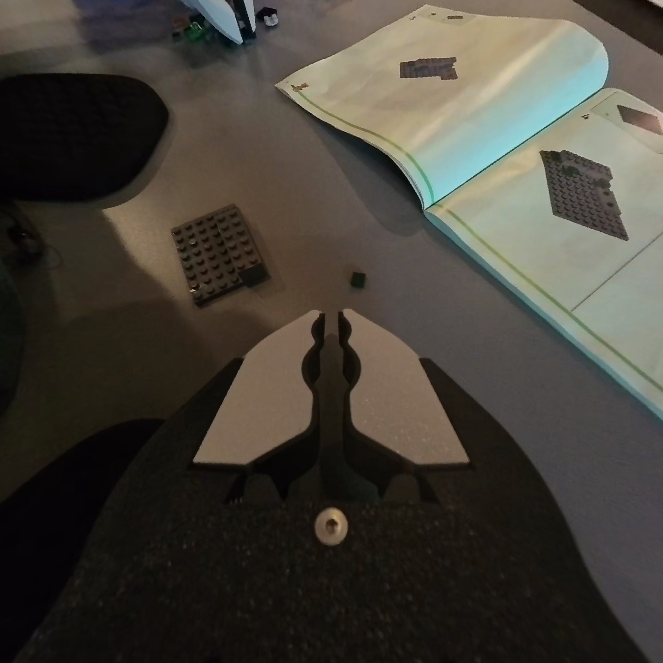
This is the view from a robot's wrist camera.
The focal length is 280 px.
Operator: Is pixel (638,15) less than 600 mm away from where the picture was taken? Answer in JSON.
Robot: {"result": true}
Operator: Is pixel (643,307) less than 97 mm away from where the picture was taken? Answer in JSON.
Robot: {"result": false}
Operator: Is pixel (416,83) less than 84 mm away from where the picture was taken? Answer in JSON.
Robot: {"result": false}
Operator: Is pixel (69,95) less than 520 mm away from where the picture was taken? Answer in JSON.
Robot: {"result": true}
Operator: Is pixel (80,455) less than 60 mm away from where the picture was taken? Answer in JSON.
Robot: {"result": false}
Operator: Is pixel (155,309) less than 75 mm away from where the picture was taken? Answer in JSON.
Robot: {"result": false}
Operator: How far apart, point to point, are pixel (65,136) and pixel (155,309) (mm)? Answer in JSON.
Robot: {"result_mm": 172}
